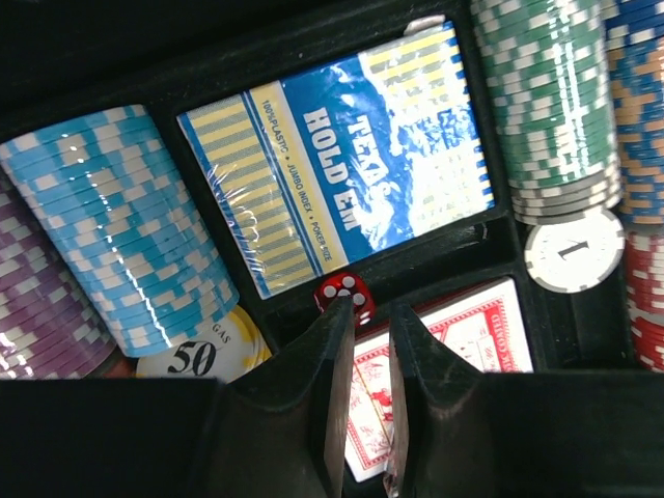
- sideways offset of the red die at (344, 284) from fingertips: Left by 8 mm
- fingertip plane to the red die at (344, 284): 14 mm
